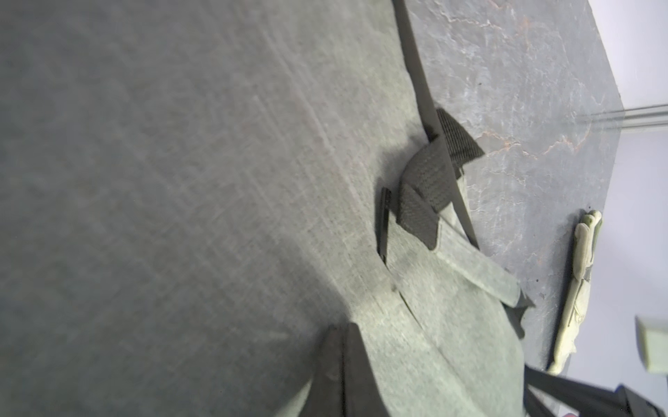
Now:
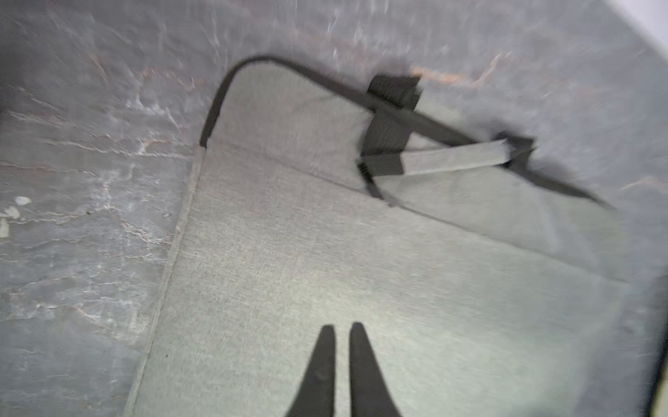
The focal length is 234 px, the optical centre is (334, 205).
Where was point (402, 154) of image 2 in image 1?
moved
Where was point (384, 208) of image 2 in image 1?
moved
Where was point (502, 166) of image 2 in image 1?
moved
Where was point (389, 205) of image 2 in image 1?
moved
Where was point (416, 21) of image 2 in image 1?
out of view
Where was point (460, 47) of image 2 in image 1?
out of view
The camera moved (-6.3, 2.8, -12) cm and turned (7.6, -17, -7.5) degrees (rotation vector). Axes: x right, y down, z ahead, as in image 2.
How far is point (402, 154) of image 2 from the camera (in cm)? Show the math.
In image 1: it moved, so can't triangulate
Depth by eye ≈ 18.3 cm
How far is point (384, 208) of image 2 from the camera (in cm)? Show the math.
In image 1: it moved, so can't triangulate
Depth by eye ≈ 18.4 cm
